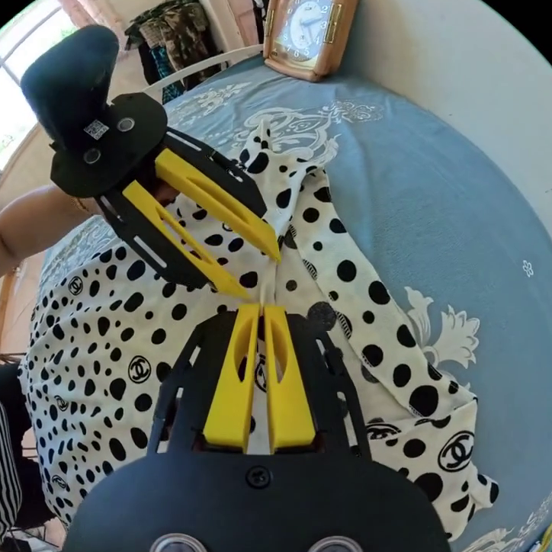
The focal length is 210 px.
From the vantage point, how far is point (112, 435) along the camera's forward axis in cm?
17.6

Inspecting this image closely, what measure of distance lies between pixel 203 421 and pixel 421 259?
25.9 centimetres

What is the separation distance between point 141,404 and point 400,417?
28.7 centimetres

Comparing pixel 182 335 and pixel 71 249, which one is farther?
pixel 71 249

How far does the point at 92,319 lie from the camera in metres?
0.263

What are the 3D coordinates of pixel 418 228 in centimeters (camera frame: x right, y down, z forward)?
(17.7, -6.5, 23.3)

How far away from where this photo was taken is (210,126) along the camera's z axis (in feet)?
1.494

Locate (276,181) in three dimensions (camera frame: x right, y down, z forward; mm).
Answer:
(2, -125, 273)

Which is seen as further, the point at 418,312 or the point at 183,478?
the point at 418,312

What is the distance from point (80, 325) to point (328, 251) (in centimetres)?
41.0

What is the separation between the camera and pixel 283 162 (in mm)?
280

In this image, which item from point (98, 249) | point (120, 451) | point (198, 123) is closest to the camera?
point (120, 451)

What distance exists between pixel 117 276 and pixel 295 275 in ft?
0.930

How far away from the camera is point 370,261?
0.227 m

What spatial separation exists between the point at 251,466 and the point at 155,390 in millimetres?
226

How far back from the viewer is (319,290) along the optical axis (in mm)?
223

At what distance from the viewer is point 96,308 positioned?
26.9 centimetres

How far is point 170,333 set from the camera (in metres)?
0.229

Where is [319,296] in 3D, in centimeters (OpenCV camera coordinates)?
(4.5, 2.0, 22.0)

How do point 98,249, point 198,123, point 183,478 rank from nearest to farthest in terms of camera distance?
point 183,478 → point 98,249 → point 198,123

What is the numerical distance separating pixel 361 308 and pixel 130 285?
0.311 meters

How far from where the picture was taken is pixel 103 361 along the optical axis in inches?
9.08

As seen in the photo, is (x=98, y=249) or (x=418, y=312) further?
(x=98, y=249)
